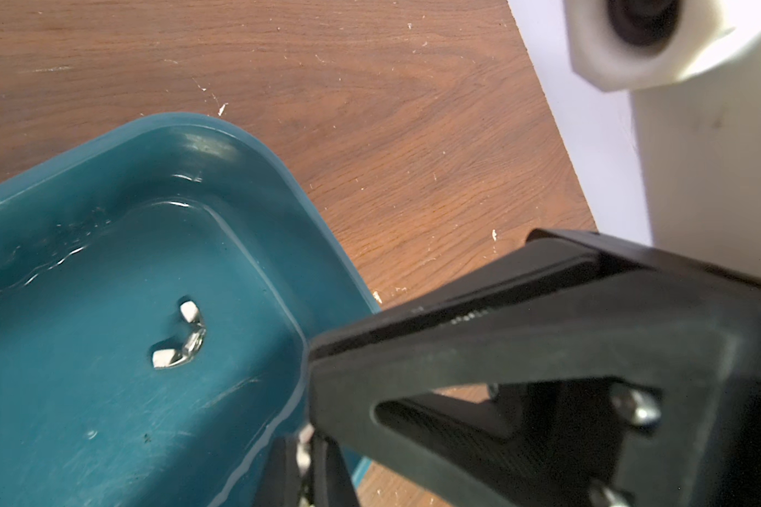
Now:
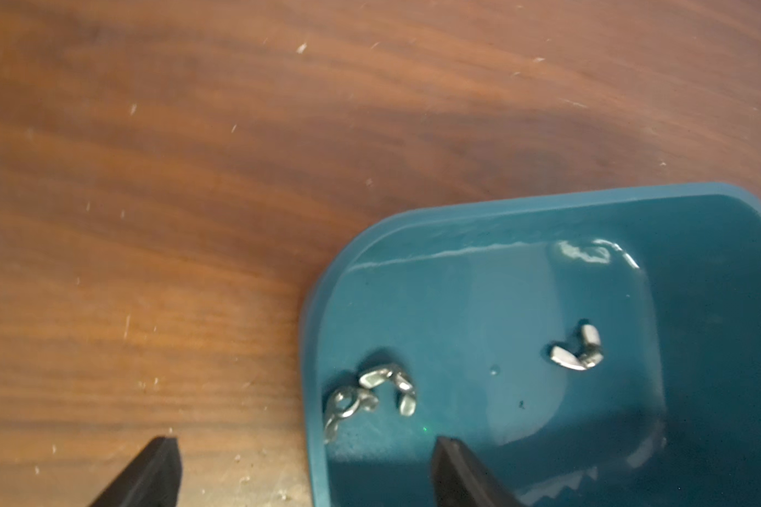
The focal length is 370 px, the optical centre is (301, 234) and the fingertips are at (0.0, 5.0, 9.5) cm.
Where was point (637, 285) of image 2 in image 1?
[224, 229]
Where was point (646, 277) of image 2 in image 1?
[221, 219]
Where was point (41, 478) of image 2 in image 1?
out of view
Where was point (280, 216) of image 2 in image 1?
out of view
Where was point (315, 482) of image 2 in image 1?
out of view
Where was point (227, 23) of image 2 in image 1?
out of view
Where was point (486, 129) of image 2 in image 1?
out of view
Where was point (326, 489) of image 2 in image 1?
out of view
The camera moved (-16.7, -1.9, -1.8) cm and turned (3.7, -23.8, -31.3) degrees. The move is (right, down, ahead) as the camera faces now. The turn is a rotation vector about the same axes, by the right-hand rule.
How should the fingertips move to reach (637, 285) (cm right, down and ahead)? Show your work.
Match in image 1: (224, 229)
Lens distortion: small
With the camera's turn undone = (224, 229) rotated by (-3.7, 23.8, 31.3) degrees = (380, 254)
Shift in x = 380 − 637 = -257 px
Pixels from centre = 380 − 301 = 79 px
Depth = (focal length × move right − pixels from centre × move ahead) / shift = (370 × (-16.7) − 79 × (-1.8)) / (-257) = (-6179 − (-142.2)) / (-257) = -6036.8 / (-257) = 23.5 cm
Right of the camera ≈ 21.4 cm
Down from the camera ≈ 3.0 cm
Offset = (right, down, depth) − fingertips = (21.4, 3.0, 23.5) − (0.0, 5.0, 9.5) = (21.4, -2.0, 14.0) cm
If I closed now, would that point be between the fingertips? no
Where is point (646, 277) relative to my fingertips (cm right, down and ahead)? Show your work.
Match in image 1: (221, 219)
Lens distortion: small
With the camera's turn undone = (221, 219) rotated by (-3.7, 23.8, 31.3) degrees = (382, 244)
Shift in x = 382 − 646 = -264 px
Pixels from centre = 382 − 301 = 81 px
Depth = (focal length × move right − pixels from centre × move ahead) / shift = (370 × (-16.7) − 81 × (-1.8)) / (-264) = (-6179 − (-145.8)) / (-264) = -6033.2 / (-264) = 22.9 cm
Right of the camera ≈ 21.4 cm
Down from the camera ≈ 2.4 cm
Offset = (right, down, depth) − fingertips = (21.4, 2.4, 22.9) − (0.0, 5.0, 9.5) = (21.4, -2.6, 13.4) cm
If I closed now, would that point be between the fingertips? no
